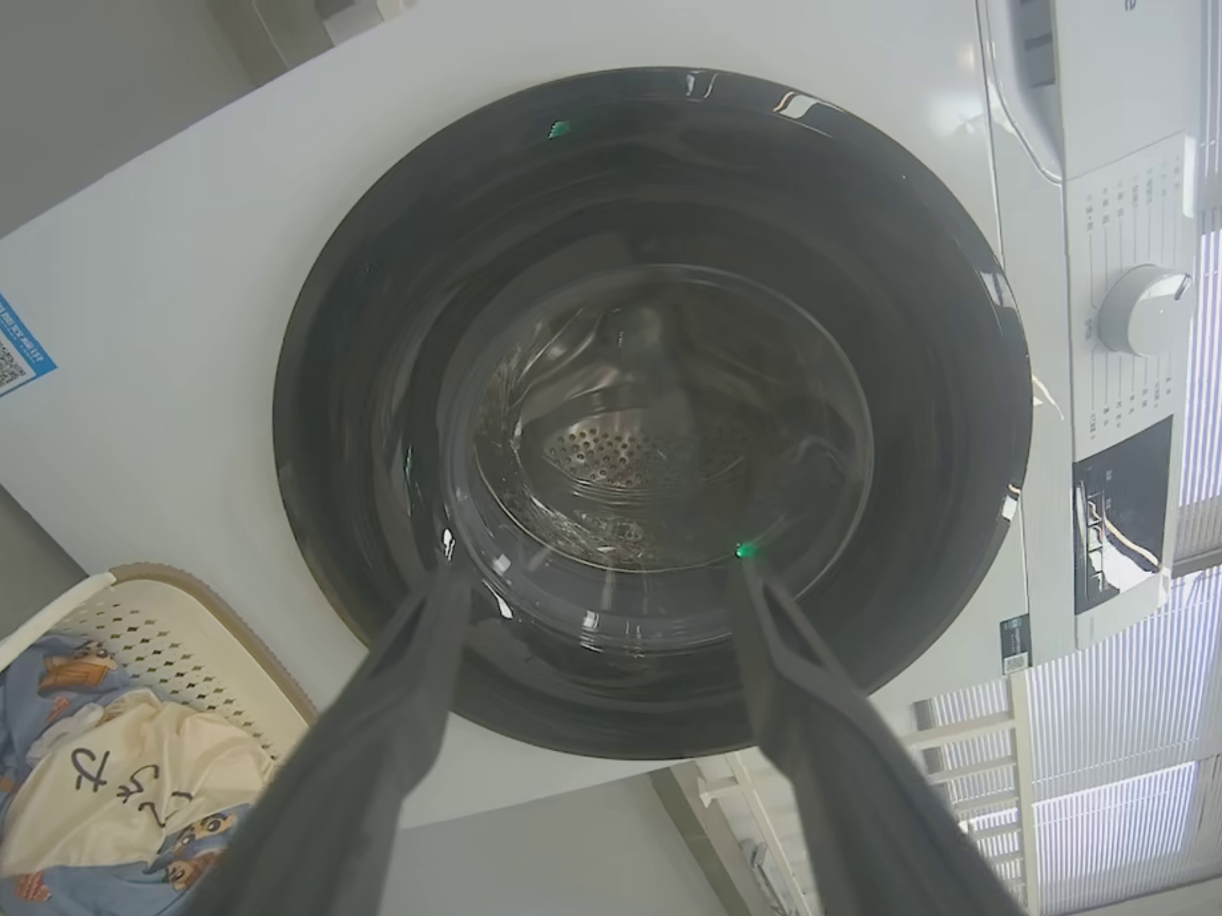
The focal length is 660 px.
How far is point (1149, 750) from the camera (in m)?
2.146
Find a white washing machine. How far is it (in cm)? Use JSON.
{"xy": [291, 370], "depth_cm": 38.2}
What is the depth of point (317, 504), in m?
0.428
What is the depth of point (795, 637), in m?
0.087
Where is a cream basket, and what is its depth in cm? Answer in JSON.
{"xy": [156, 616], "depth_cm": 46.3}
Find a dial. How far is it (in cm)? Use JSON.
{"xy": [1142, 310], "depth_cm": 39.2}
